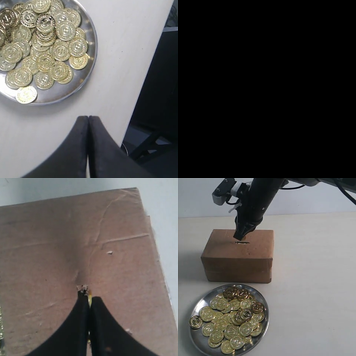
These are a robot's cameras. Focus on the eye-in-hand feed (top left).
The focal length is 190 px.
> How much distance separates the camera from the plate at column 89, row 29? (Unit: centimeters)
The depth is 32.8 centimeters.
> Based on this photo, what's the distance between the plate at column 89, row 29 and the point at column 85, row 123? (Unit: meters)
0.255 meters
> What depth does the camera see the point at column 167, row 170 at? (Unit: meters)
0.339 meters from the camera.
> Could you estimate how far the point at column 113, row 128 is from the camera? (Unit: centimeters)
The point at column 113, row 128 sits about 33.4 centimeters away.
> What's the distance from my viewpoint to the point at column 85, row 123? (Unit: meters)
Close to 0.104 meters.
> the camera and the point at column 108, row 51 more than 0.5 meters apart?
No
